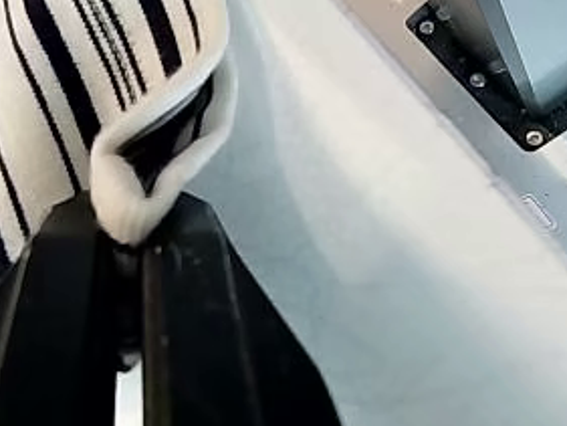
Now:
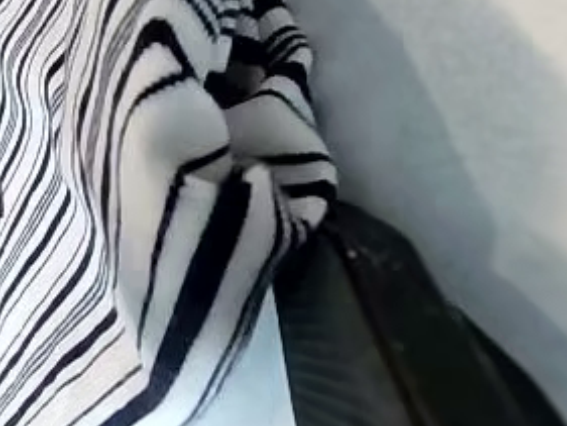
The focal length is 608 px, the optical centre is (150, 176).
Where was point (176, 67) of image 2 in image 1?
moved
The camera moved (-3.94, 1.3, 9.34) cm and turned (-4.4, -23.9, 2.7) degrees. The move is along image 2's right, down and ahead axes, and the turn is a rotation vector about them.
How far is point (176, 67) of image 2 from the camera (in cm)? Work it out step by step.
Same point in image 1: it moved, so can't triangulate
Estimated depth ≈ 8.1 cm
